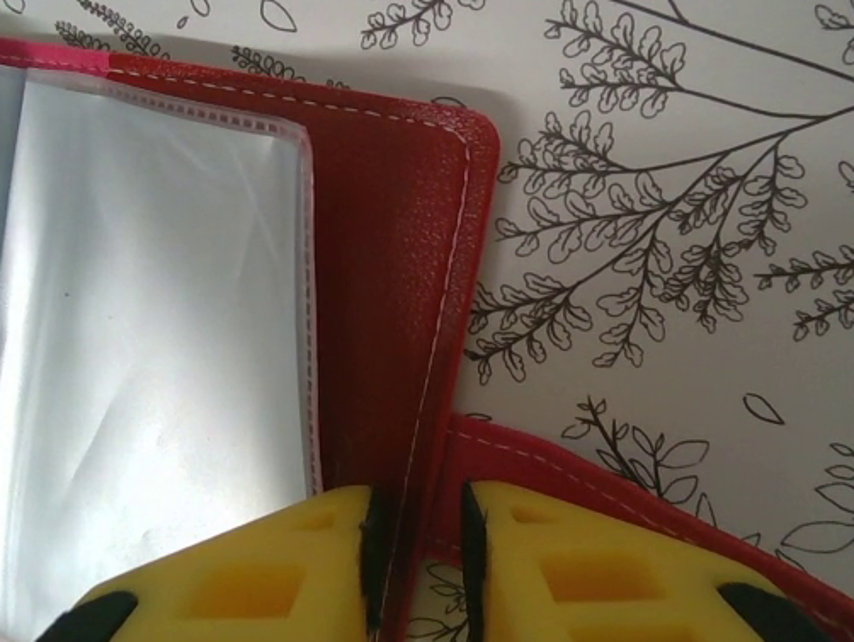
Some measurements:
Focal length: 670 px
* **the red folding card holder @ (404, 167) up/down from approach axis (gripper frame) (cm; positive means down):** -4
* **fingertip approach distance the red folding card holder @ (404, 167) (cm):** 2
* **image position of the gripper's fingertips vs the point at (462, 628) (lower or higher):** higher
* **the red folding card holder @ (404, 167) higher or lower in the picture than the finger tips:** higher
